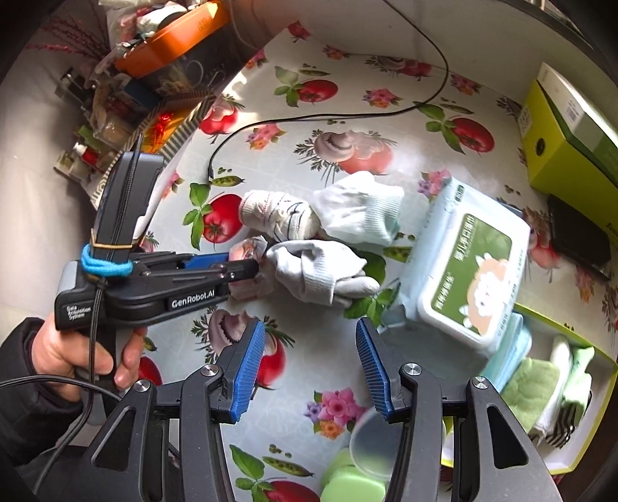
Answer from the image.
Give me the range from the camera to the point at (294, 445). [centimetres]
18.7 centimetres
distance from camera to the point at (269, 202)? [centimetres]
21.9 centimetres
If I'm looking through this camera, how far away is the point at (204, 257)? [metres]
0.217 metres
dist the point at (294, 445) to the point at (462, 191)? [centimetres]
28.1 centimetres
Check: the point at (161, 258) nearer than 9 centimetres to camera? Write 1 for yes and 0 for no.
0
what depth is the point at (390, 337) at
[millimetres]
161 millimetres
